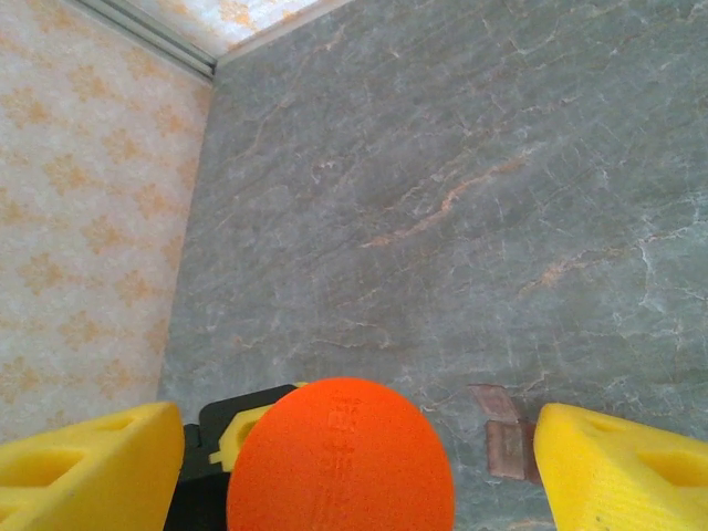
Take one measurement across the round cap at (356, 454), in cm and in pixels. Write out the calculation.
Real size ≈ 4.8 cm
Endpoints: (238, 454), (446, 454)
Size in the image = 446 − 238 = 208 px
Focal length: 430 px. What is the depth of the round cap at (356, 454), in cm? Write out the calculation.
Distance = focal length × real size / size in the image = 430 × 4.8 / 208 = 9.9 cm
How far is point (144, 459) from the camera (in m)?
0.08
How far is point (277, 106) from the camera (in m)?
0.59
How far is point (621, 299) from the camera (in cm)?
29.2
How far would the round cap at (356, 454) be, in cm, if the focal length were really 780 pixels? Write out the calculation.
Distance = focal length × real size / size in the image = 780 × 4.8 / 208 = 18.0 cm
